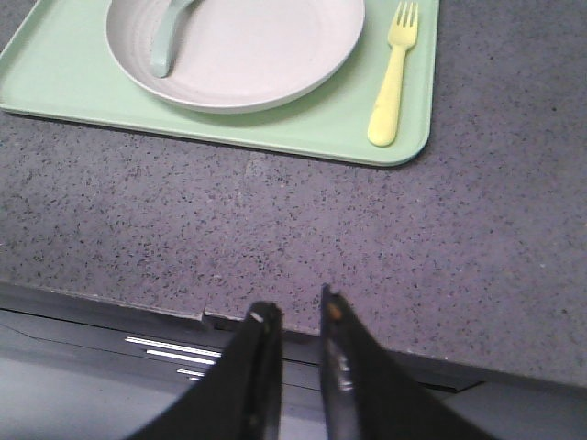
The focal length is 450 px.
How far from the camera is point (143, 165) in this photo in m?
0.357

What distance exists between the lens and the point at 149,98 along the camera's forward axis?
387mm

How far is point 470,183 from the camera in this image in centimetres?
33.7

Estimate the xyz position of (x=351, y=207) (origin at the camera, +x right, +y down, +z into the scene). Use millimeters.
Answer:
(45, -1, 332)

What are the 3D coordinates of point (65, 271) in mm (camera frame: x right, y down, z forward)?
(-156, 43, 316)

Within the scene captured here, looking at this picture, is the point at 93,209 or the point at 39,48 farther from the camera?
the point at 39,48

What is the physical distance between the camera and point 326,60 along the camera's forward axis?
15.71 inches

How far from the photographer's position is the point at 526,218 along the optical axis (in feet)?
1.058

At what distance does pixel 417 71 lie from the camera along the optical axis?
0.389m

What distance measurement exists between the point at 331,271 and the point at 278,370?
0.210 meters

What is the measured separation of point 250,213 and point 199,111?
3.74 inches

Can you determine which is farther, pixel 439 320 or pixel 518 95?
pixel 518 95

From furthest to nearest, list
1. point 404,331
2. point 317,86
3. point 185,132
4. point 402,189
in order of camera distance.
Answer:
point 317,86 → point 185,132 → point 402,189 → point 404,331

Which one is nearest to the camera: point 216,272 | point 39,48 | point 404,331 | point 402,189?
point 404,331

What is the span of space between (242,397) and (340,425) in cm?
2.4

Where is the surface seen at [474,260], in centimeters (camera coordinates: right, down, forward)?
(12.5, 3.5, 30.9)

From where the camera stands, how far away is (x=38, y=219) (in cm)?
33.7

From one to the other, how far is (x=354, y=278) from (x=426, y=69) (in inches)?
7.82

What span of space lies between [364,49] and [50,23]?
0.298 m

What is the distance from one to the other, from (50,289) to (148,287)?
67 millimetres

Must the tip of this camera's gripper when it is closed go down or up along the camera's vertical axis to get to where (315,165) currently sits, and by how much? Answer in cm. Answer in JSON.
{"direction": "up", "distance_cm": 6.6}

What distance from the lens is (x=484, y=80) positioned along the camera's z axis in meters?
0.384

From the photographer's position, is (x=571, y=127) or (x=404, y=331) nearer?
(x=404, y=331)

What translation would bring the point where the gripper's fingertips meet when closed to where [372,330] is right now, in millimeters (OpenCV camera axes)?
(50, 46, 173)

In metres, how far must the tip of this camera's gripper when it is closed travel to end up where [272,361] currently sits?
0.026

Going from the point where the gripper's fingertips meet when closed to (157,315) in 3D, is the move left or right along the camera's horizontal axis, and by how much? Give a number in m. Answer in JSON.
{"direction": "left", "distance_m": 0.093}

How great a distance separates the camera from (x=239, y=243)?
12.68 inches
